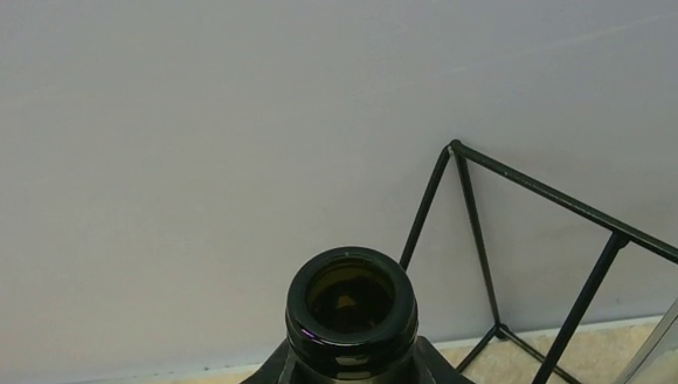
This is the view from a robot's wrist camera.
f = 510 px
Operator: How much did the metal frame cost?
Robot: I can't tell its price from a photo.
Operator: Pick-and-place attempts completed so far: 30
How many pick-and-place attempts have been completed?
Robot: 30 attempts
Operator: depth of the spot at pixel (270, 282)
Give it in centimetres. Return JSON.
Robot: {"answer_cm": 34.1}
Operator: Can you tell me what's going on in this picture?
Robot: A dark glass bottle is seen from above at its open mouth, between the gripper's fingers, with a dark metal frame to the right against a plain pale wall.
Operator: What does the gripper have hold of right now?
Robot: A dark glass bottle, by its neck
